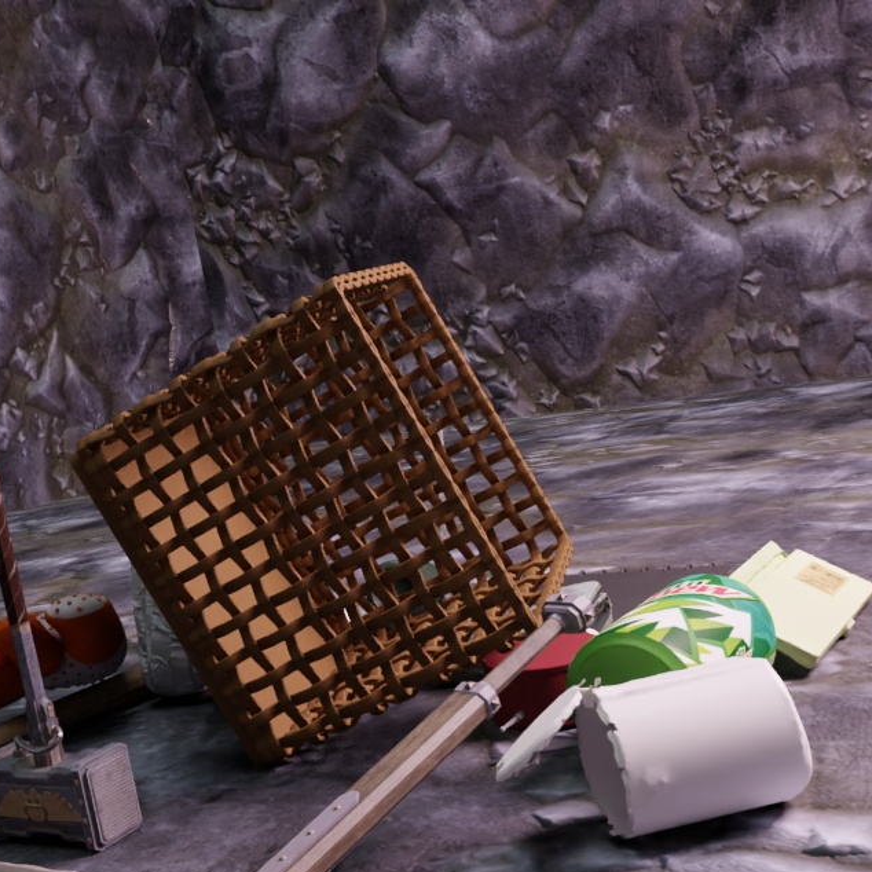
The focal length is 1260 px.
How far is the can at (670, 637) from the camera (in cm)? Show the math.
Edges: (567, 667), (775, 631)
Real size ~ 12.6 cm
Apparent size = sqrt((775 - 567)**2 + (667 - 631)**2) = 211 px
Depth = focal length * real size / apparent size = 1260 * 12.6 / 211 = 75.2 cm
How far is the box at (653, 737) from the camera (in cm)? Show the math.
Edges: (496, 779), (801, 721)
Real size ~ 15.6 cm
Apparent size = sqrt((801 - 496)**2 + (779 - 721)**2) = 310 px
Depth = focal length * real size / apparent size = 1260 * 15.6 / 310 = 63.4 cm
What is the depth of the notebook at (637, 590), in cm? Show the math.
Edges: (565, 581), (729, 572)
Real size ~ 14.2 cm
Apparent size = sqrt((729 - 565)**2 + (581 - 572)**2) = 164 px
Depth = focal length * real size / apparent size = 1260 * 14.2 / 164 = 109.1 cm
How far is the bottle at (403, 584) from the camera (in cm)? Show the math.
Edges: (376, 562), (434, 562)
Real size ~ 5.5 cm
Apparent size = 434 - 376 = 58 px
Depth = focal length * real size / apparent size = 1260 * 5.5 / 58 = 119.5 cm
